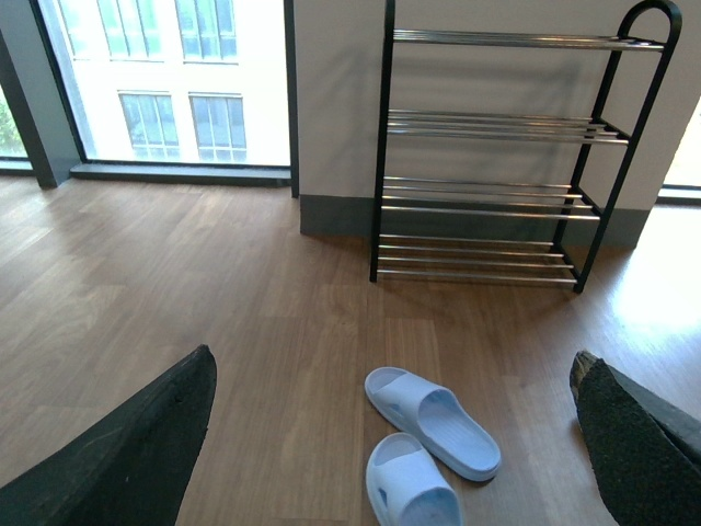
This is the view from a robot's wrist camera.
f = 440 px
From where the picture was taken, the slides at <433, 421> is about 0.678 meters away.
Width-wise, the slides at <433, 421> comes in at 0.089 meters.
